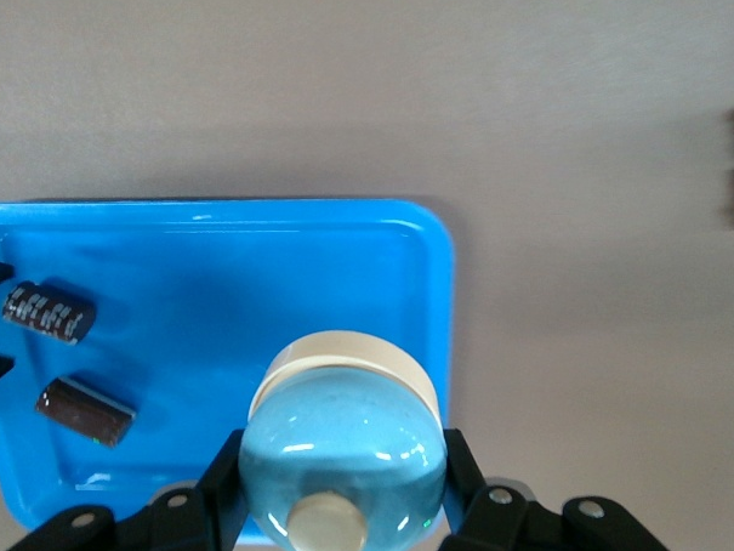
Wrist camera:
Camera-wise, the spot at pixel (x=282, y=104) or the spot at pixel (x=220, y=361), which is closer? The spot at pixel (x=282, y=104)
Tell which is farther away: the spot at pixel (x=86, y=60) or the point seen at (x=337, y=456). The spot at pixel (x=86, y=60)
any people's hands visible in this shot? No, there are no hands in view.
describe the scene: A blue tray sits on a plain greyish surface, with a couple of small dark cylindrical pieces on it and bits of others at the left edge. In front of it at the bottom is a shiny light-blue rounded object with a cream rim and a cream knob, with black gripper parts on both sides. A dark blurry patch shows at the right edge.
